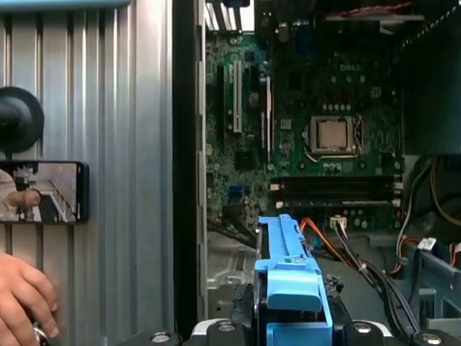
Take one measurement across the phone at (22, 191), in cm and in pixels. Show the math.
True size ≈ 7.7 cm
Edge pixels: (22, 161), (22, 223)
Apparent size = 223 - 161 = 62 px
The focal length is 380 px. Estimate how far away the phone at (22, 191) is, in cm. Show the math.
Distance from the camera = focal length × true size / apparent size = 380 × 7.7 / 62 = 47.2 cm
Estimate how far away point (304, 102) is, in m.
0.47
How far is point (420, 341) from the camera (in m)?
0.11
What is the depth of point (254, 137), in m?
0.47
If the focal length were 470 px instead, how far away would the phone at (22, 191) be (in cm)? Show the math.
Distance from the camera = focal length × true size / apparent size = 470 × 7.7 / 62 = 58.4 cm
